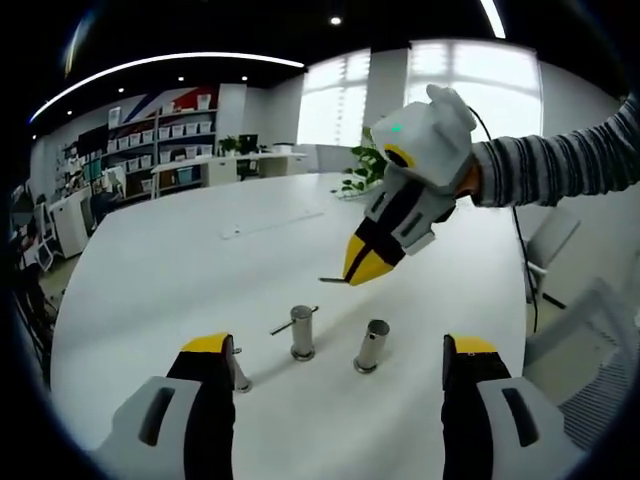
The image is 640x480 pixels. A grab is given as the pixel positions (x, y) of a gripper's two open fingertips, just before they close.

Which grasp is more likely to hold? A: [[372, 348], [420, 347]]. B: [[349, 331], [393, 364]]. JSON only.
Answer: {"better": "B", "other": "finger_hits_object"}

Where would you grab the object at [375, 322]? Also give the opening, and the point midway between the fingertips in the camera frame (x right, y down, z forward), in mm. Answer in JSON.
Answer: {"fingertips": [[345, 345], [396, 347]], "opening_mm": 51, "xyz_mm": [37, 98, 186]}

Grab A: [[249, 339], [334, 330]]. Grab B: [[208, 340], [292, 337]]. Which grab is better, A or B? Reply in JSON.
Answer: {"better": "A", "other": "finger_hits_object"}

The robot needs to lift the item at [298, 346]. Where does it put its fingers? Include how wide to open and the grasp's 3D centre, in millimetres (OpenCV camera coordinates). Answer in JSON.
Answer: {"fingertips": [[288, 360], [316, 315]], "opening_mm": 64, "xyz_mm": [-28, 88, 192]}

